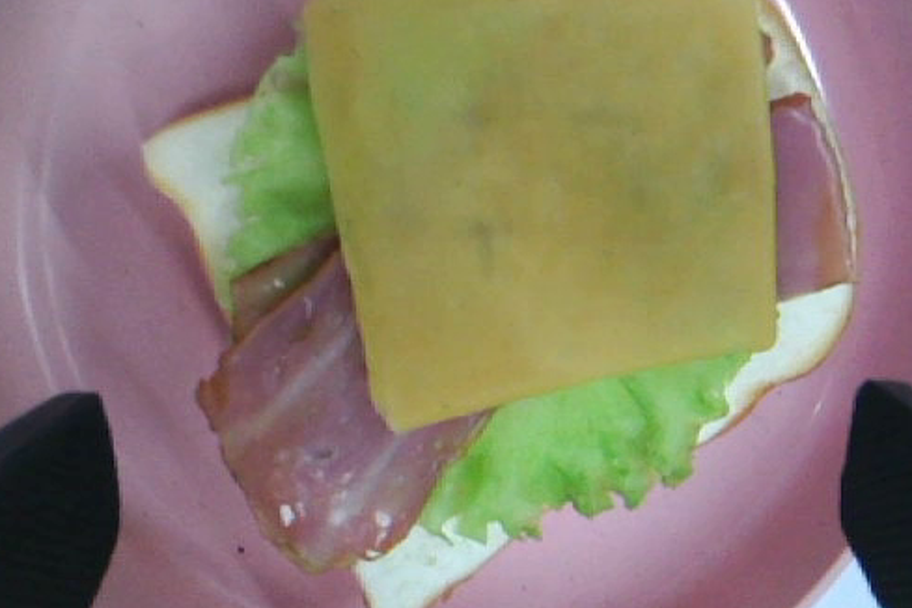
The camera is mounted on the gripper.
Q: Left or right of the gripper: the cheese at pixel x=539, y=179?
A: Hmm, right.
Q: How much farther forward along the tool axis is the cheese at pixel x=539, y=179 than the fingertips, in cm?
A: 6.4 centimeters along the approach axis.
